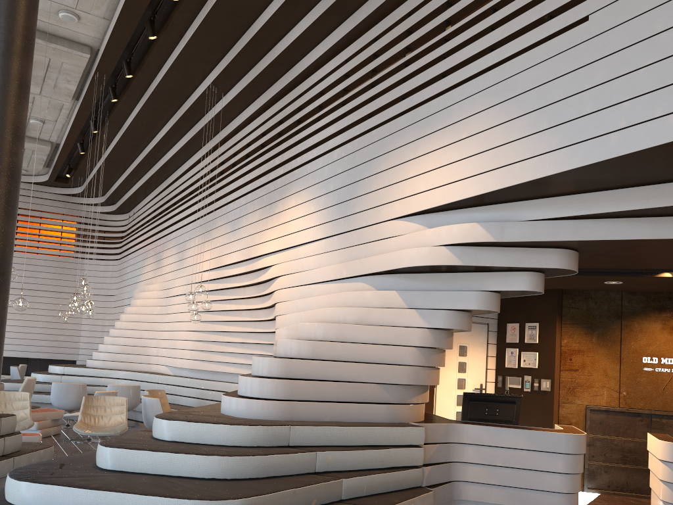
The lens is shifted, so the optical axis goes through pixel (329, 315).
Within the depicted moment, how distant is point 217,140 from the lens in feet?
34.6

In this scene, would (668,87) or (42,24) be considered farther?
(42,24)

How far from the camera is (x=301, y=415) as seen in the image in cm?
498

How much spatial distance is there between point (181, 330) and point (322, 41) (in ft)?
20.3

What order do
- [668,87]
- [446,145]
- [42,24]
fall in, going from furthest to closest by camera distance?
[42,24] > [446,145] > [668,87]

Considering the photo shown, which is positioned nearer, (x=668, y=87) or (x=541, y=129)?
(x=668, y=87)

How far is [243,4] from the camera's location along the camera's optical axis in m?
7.20

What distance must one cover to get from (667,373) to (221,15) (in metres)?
7.20

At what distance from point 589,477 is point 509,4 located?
18.1ft

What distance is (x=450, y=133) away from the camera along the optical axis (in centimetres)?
515

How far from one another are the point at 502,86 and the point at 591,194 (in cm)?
113

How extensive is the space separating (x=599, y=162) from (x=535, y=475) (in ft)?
9.49

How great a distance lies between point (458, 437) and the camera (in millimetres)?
5539

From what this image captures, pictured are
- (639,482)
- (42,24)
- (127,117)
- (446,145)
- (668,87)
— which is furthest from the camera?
(127,117)

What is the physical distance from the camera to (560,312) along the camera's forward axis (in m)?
7.49

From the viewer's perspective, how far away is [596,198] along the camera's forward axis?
14.7 ft

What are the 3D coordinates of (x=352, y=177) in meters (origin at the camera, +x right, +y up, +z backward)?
(0.26, 1.53, -6.48)

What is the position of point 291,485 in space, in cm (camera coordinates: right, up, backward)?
(-27, -121, -412)

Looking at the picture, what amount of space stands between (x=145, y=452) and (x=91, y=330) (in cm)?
1428

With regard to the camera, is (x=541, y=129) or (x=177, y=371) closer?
(x=541, y=129)

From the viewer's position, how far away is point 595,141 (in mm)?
3907

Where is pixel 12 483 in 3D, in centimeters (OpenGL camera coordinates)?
(-209, -111, -382)

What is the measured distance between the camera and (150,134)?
38.8 ft
